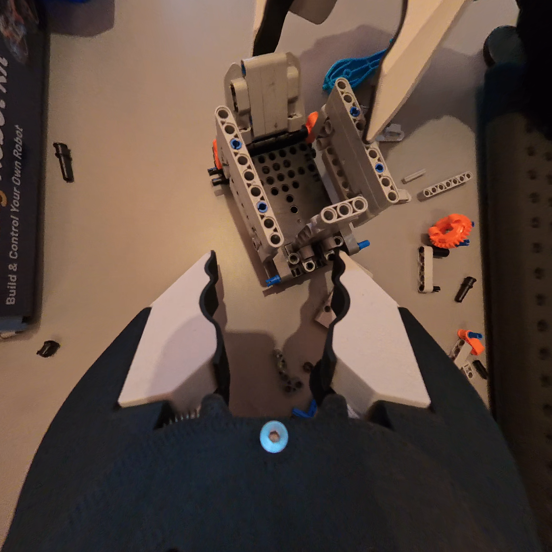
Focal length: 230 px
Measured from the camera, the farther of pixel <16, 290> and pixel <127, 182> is pixel <127, 182>.
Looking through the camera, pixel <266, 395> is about 168 millimetres away.
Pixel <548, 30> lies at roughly 170 millimetres from the camera.
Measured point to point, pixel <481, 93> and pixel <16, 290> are 412 millimetres apart.
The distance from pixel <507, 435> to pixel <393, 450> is 232 millimetres.
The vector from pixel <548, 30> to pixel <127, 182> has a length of 326 millimetres.
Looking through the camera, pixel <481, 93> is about 230 millimetres away.
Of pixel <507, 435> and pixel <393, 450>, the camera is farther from pixel <507, 435>.
